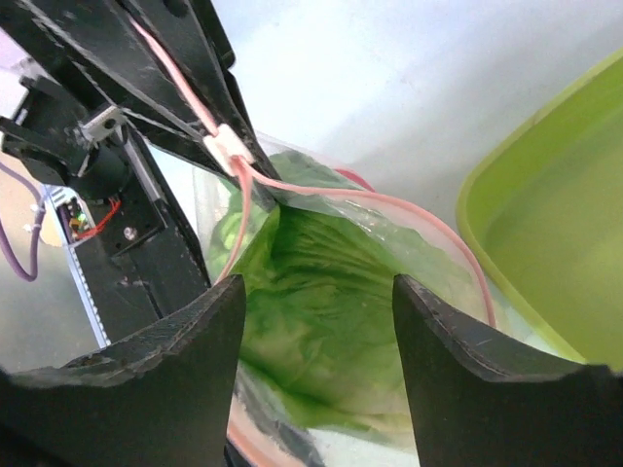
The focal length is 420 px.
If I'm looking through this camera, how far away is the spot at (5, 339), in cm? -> 46.3 cm
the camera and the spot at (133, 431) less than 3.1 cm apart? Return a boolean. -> false
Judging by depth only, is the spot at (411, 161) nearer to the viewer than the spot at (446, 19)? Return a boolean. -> true
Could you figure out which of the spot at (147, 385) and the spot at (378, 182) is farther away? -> the spot at (378, 182)
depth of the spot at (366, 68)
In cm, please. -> 52.5 cm
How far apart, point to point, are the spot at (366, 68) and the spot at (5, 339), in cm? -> 52.3 cm
